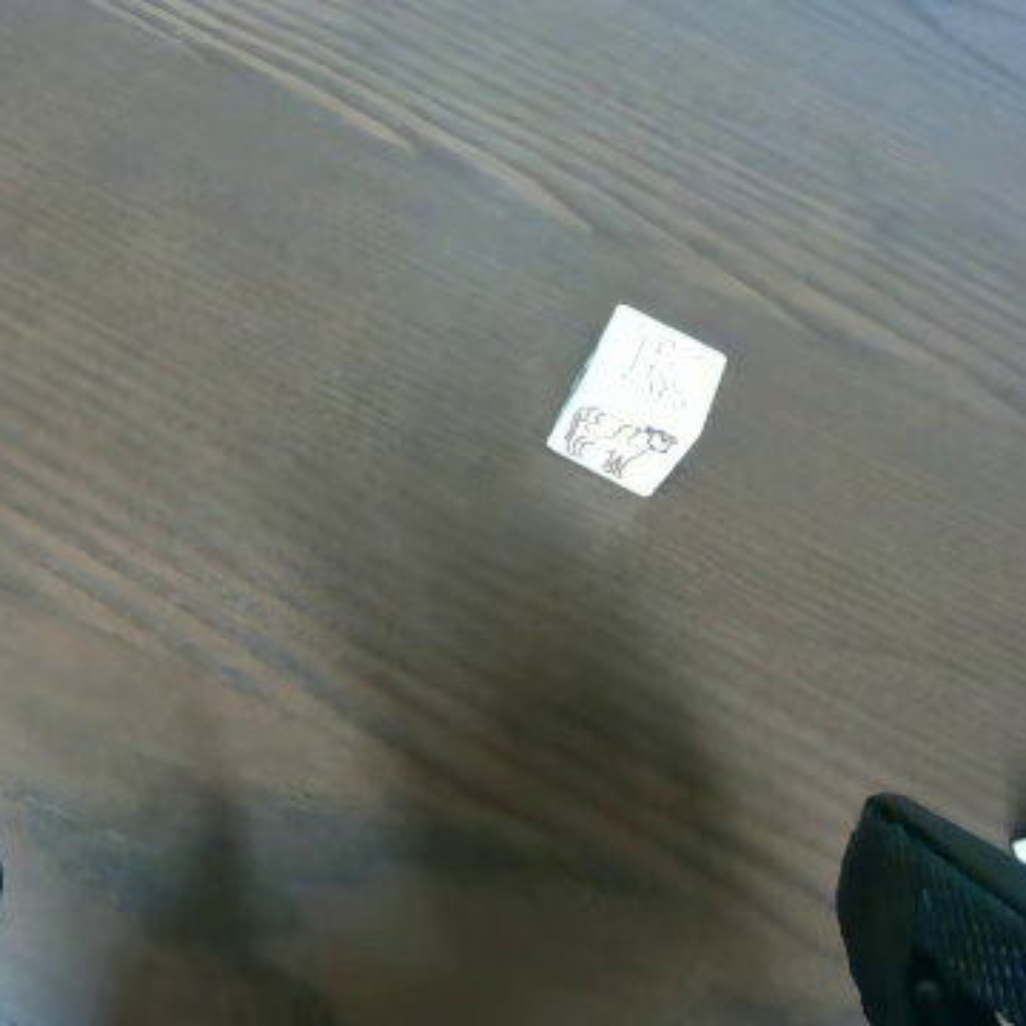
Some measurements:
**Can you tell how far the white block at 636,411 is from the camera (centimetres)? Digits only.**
21.7

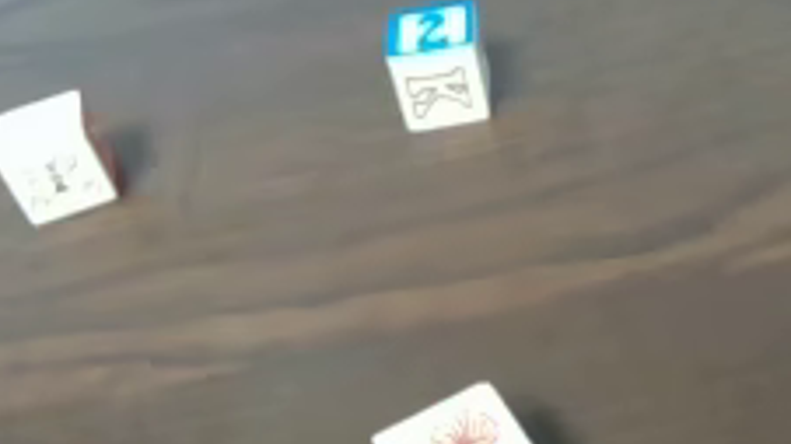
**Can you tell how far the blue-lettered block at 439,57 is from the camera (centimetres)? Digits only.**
37.1

